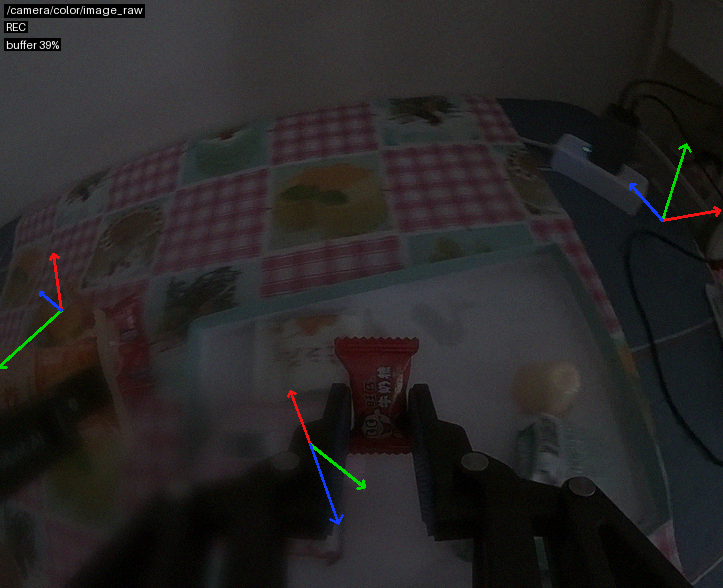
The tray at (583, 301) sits 227 mm from the camera.
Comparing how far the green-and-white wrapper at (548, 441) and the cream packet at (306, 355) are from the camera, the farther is the cream packet.
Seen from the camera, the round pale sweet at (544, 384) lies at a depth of 187 mm.
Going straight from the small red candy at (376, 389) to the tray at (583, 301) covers 198 mm.
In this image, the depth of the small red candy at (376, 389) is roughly 113 mm.
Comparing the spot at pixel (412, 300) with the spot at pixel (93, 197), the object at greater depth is the spot at pixel (93, 197).
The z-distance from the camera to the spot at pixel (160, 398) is 242 mm.
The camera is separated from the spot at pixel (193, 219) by 344 mm.
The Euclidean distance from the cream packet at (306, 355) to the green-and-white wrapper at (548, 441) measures 158 mm.
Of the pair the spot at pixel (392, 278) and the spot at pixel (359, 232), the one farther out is the spot at pixel (359, 232).
